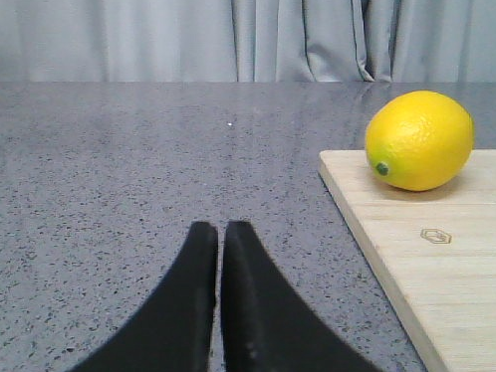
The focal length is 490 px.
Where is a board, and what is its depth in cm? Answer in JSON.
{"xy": [452, 251], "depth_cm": 28.2}
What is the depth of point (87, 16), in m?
0.714
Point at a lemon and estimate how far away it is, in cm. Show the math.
Pixel: (418, 137)
Edges: (366, 140), (473, 140)
Size in the image = 473 - 366 = 107 px
True size ≈ 7.1 cm
Distance from the camera = focal length * true size / size in the image = 490 * 7.1 / 107 = 32.5 cm
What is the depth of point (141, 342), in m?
0.066
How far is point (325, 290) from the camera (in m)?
0.275
